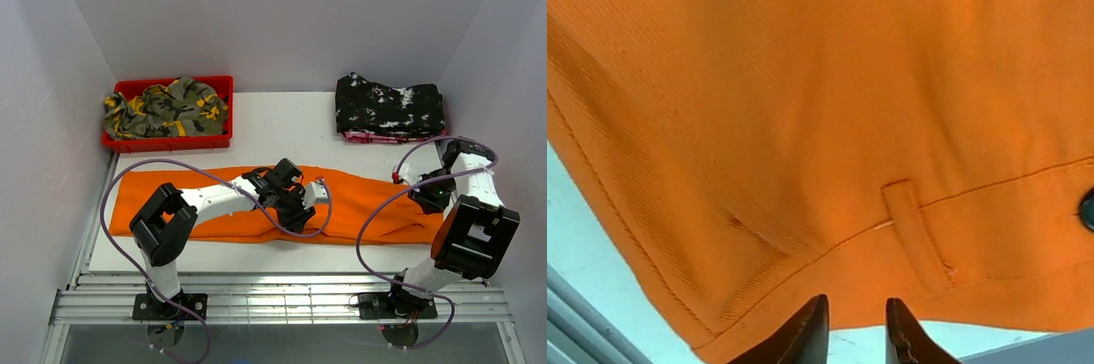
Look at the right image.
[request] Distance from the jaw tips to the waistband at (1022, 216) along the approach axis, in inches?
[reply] Roughly 1.9 inches
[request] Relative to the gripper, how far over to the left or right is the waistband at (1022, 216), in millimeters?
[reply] 63 millimeters to the right
